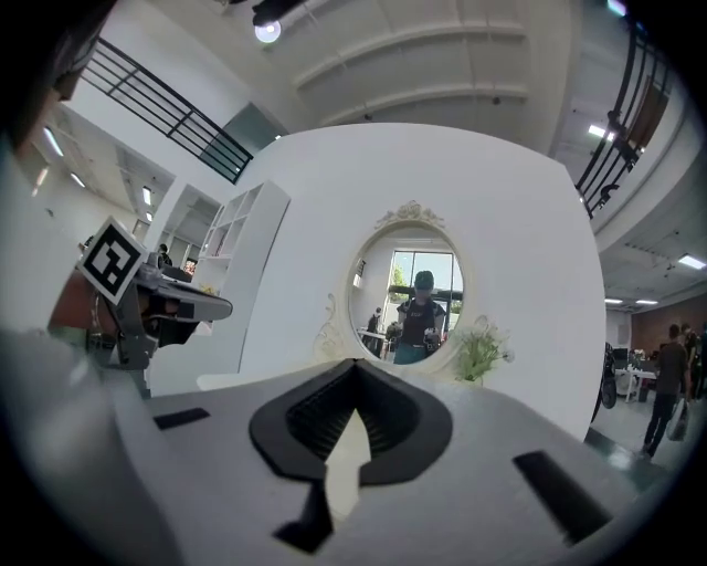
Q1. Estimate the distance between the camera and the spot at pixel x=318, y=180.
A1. 45.2 in

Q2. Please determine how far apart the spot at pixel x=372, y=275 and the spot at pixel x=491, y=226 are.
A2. 20.9 in

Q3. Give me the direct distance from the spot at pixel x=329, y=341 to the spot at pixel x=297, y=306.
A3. 11.5 in

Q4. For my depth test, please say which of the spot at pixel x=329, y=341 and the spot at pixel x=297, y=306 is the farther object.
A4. the spot at pixel x=297, y=306

